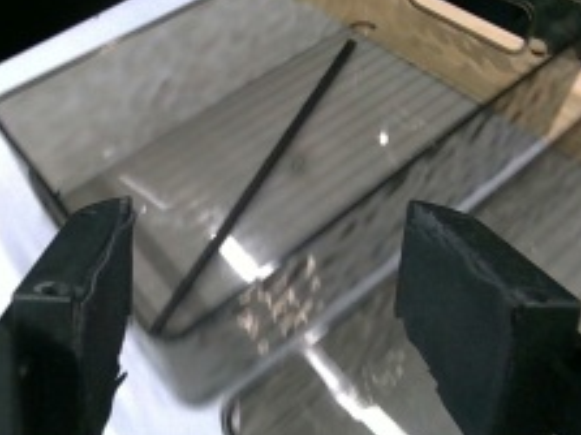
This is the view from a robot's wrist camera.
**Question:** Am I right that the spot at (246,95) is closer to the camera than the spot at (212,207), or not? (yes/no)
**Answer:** No.

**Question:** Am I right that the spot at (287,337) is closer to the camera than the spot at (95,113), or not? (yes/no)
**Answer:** Yes.

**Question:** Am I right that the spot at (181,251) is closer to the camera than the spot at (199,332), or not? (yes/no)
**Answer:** No.

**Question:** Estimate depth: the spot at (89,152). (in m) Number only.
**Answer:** 0.309

